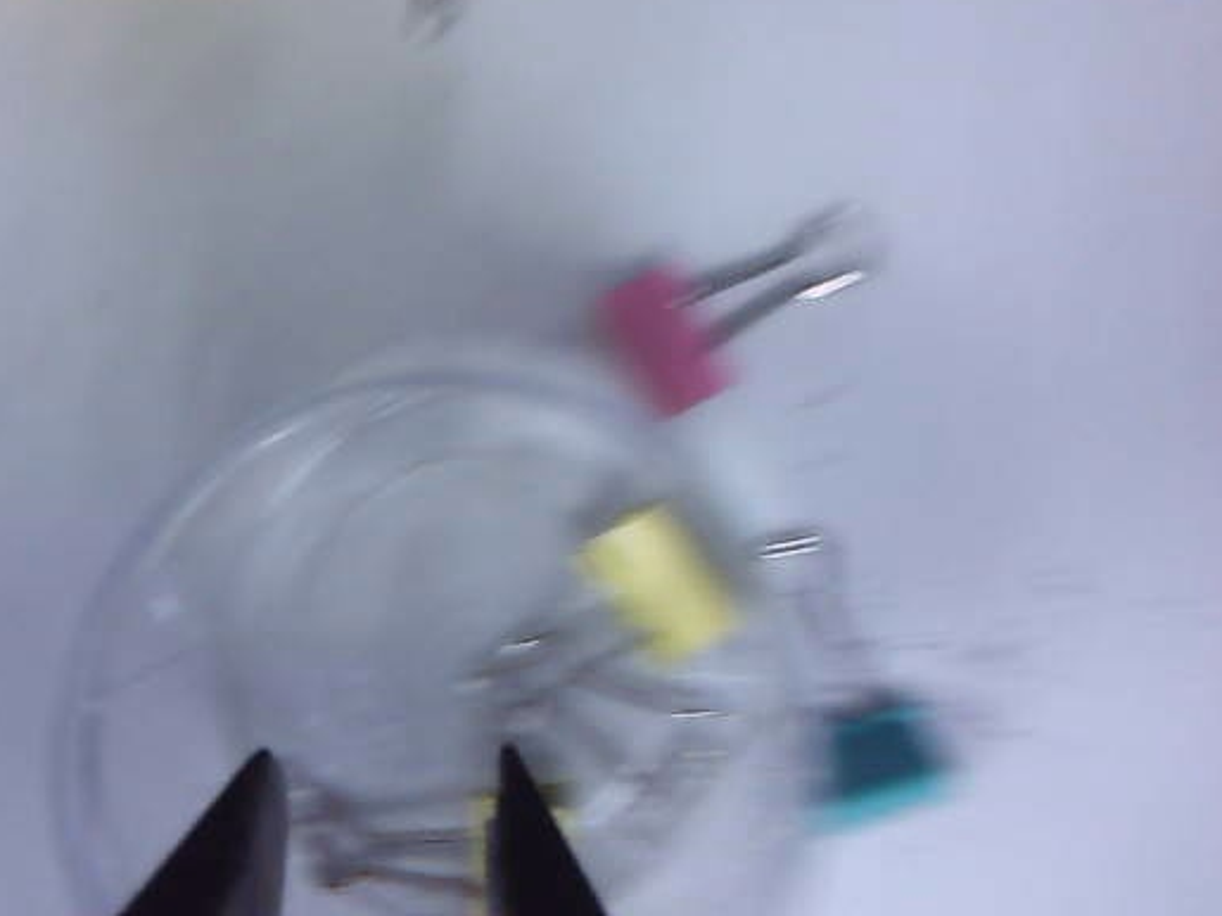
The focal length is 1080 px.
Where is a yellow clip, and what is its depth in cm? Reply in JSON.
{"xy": [665, 587], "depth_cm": 19.3}
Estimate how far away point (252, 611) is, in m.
0.205
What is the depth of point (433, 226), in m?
0.207
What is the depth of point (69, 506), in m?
0.209
